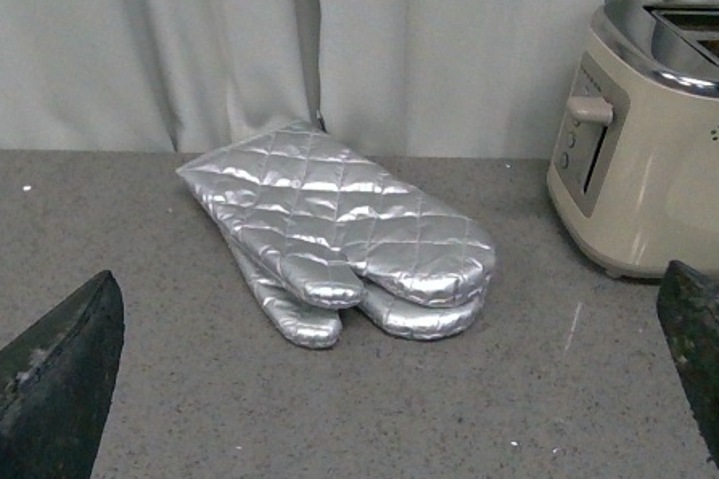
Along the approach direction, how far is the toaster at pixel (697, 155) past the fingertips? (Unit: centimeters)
31.2cm
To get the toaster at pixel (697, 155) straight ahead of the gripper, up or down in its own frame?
down
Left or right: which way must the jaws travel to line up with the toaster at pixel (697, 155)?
right
